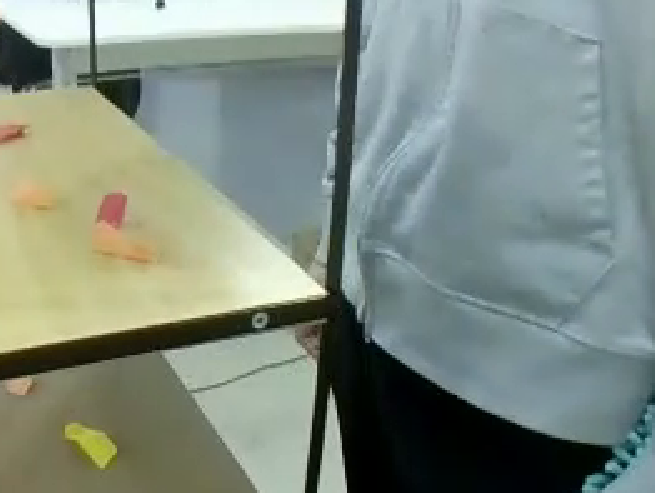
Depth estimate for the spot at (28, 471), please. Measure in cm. Maybe 51.4 centimeters.
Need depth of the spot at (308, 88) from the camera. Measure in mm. Maybe 3683 millimeters.
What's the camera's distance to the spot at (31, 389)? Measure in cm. Estimated at 59.4 centimeters.
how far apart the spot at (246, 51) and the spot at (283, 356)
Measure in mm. My estimate is 834 millimeters.
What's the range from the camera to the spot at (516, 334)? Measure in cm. It's about 61.5 centimeters away.
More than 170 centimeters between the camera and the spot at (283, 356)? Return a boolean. True
